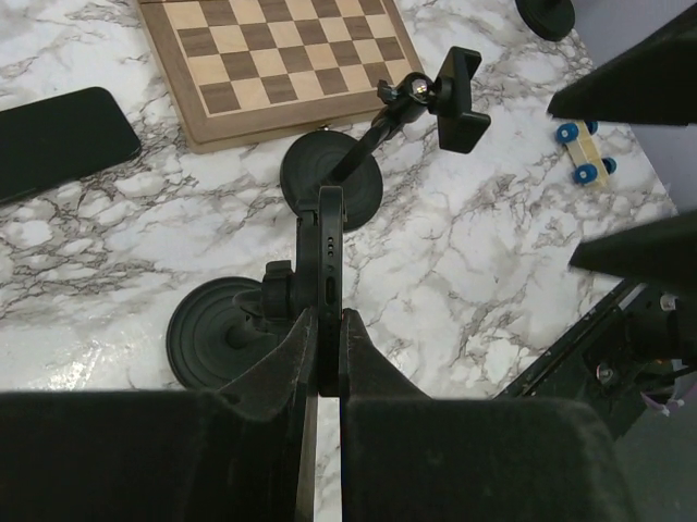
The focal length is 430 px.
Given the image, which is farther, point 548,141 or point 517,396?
point 548,141

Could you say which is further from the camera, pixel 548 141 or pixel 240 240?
pixel 548 141

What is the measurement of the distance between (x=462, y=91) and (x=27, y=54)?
372 mm

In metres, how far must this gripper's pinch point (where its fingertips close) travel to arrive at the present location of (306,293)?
0.01

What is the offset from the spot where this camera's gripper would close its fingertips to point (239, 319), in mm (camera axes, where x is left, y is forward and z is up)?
(93, 229, -28)

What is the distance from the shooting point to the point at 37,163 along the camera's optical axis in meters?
0.35

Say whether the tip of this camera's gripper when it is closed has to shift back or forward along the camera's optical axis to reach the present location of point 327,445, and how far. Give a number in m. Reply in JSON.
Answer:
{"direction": "back", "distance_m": 0.102}

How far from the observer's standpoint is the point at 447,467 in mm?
31

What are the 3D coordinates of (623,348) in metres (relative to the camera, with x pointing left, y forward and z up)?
(-0.362, 0.562, -0.110)

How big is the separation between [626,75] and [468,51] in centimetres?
14.1

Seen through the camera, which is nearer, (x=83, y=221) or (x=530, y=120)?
(x=83, y=221)

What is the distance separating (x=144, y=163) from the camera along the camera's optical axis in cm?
38.6

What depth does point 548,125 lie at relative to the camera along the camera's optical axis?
61.7 cm

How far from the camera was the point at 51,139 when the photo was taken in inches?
13.94

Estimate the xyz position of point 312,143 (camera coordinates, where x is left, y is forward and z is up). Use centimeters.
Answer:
(4.1, 43.9, 12.7)

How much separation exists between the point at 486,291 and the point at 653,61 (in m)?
0.34

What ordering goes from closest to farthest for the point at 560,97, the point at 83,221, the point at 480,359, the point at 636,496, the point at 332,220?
1. the point at 332,220
2. the point at 560,97
3. the point at 83,221
4. the point at 480,359
5. the point at 636,496

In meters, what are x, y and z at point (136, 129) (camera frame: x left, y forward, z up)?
(0.198, 0.390, 0.126)

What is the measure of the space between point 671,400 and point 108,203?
2.398 feet

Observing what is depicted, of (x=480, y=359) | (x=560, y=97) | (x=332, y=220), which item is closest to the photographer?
(x=332, y=220)

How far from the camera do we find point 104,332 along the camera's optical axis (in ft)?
1.13

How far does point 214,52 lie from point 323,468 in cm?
44.4

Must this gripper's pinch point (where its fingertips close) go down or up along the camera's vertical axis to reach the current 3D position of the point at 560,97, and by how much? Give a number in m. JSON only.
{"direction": "up", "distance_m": 0.101}

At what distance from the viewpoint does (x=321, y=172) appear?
16.99 inches

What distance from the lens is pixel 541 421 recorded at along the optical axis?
0.03m

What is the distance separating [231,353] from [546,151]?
0.51m

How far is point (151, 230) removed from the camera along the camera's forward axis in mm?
376
